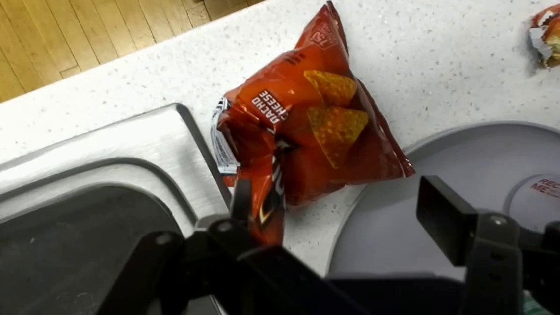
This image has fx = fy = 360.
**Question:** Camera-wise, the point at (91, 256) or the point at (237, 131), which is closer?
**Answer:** The point at (237, 131).

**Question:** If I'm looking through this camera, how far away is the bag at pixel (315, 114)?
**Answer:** 214 millimetres.

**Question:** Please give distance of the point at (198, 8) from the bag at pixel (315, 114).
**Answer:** 988 millimetres.

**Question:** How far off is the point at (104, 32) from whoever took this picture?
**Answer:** 1061 millimetres.

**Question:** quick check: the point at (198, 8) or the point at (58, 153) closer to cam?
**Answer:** The point at (58, 153).

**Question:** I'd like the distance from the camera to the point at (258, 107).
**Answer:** 197 millimetres.

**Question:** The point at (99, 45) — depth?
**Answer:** 1067 millimetres.

